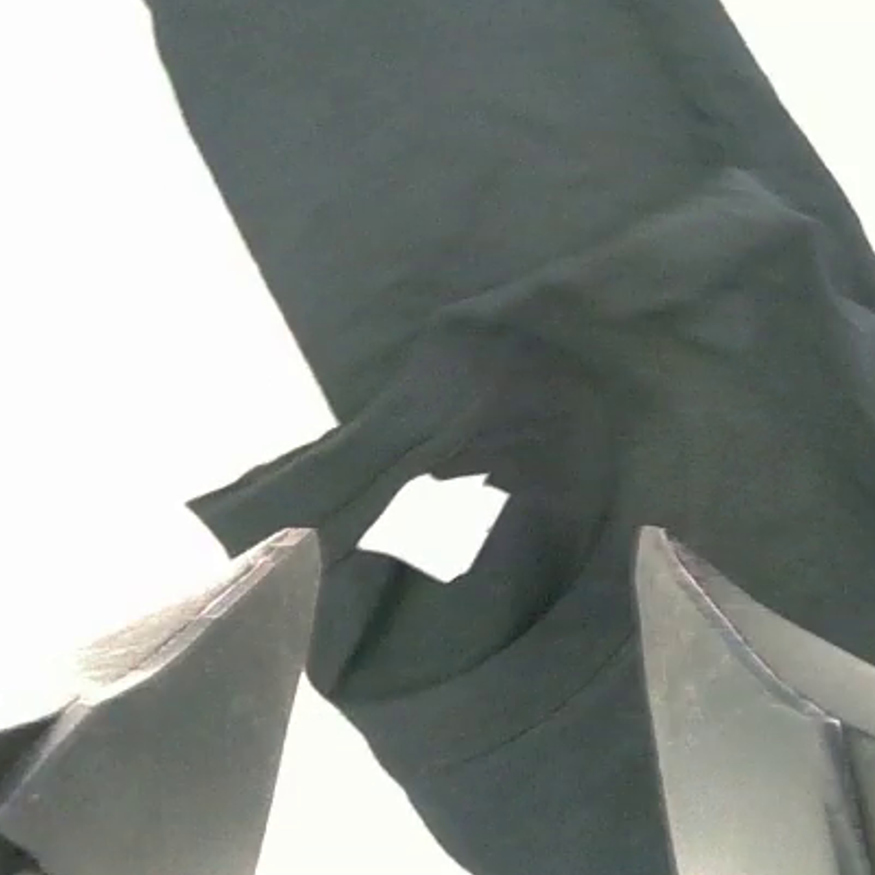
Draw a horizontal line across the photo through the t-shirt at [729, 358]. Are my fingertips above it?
No.
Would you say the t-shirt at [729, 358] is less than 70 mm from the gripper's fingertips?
No.
